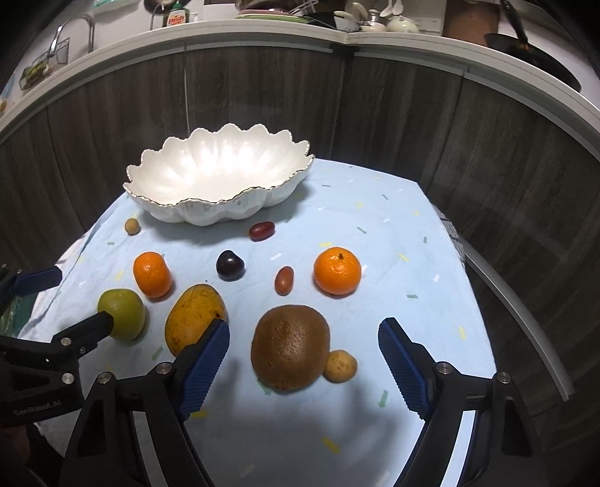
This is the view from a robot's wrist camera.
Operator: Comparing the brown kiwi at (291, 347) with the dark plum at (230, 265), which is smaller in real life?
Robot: dark plum
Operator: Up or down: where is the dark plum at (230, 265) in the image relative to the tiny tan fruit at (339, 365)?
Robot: up
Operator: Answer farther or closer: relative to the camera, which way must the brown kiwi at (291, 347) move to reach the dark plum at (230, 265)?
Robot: farther
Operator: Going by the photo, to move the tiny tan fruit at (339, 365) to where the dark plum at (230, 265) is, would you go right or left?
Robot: left
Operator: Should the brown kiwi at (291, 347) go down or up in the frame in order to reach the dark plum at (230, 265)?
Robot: up
